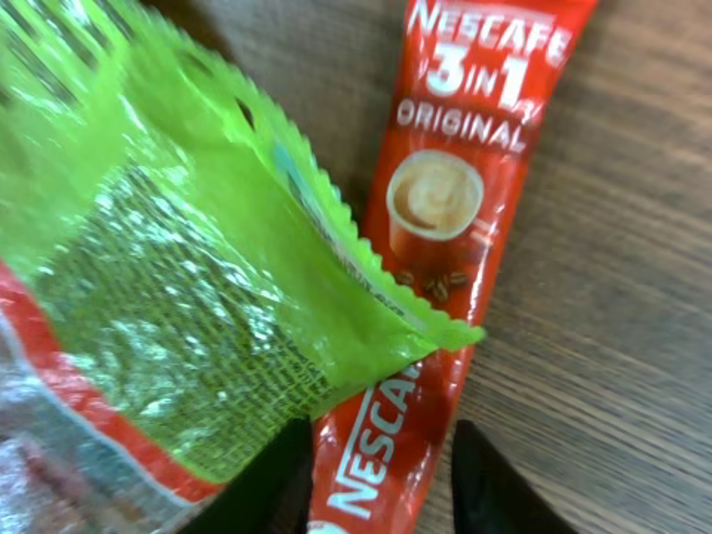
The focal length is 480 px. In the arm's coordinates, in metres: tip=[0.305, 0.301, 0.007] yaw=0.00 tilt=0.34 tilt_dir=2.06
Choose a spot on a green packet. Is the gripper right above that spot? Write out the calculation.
Green packet: pixel (163, 306)
Where the gripper would land: (382, 436)
Offset right in the picture ≈ -0.045 m
Offset up in the picture ≈ 0.025 m
Picture right, in the arm's axes = (cos(yaw), sin(yaw)) = (cos(0.00), sin(0.00)) = (1.000, 0.000)
Picture up, in the arm's axes = (-sin(yaw), cos(yaw)) = (0.000, 1.000)
Move = offset right × picture right + offset up × picture up = -0.045 × (1.000, 0.000) + 0.025 × (0.000, 1.000) = (-0.045, 0.025) m
New position = tip + move = (0.305, 0.301) + (-0.045, 0.025) = (0.260, 0.326) m
Length of the move = √((-0.045)² + 0.025²) = 0.051 m
Lined up (within 0.02 m)? 0.051 ≥ 0.02, so no
